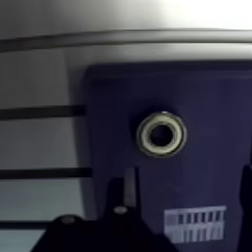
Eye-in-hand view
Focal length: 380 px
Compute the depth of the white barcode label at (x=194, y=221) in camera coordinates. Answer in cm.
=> 29.5 cm
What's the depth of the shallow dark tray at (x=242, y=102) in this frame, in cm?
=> 25.2 cm
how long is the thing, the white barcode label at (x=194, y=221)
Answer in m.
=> 0.051 m
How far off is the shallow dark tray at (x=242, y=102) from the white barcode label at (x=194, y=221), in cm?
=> 10.4 cm
